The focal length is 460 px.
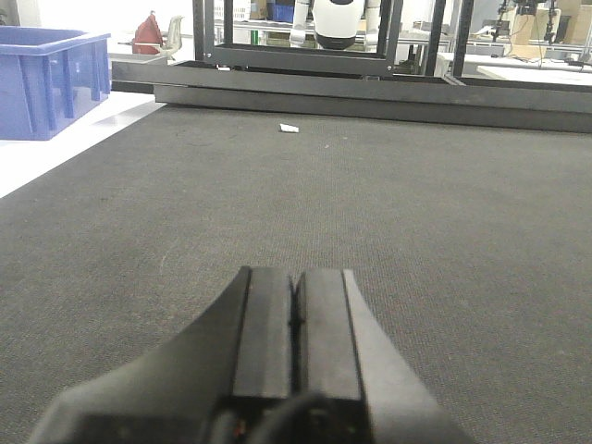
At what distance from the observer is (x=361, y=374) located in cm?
7.9

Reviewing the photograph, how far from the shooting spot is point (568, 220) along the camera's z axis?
1.733 ft

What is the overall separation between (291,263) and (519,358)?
18.6cm

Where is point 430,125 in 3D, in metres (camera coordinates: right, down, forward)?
(0.297, -0.156, 0.935)

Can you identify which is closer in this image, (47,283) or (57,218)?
(47,283)

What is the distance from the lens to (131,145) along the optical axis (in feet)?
2.38

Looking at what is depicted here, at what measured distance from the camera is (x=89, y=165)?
2.072 feet

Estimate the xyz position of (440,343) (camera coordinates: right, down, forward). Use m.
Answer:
(0.107, 0.097, 0.315)

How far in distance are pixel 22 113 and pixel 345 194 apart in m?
0.56

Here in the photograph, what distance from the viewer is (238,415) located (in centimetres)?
6.8

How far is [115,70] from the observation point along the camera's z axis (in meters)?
0.98

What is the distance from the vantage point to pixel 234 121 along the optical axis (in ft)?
2.90

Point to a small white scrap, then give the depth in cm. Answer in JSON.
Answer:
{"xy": [289, 129], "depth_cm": 83.9}

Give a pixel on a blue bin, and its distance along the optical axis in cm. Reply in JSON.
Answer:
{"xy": [46, 79], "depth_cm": 75.6}

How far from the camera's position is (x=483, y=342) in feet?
1.04

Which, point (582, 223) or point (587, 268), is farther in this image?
point (582, 223)

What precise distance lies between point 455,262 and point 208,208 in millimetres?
260

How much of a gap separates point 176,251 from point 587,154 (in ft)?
2.41

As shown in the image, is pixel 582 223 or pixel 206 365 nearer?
pixel 206 365
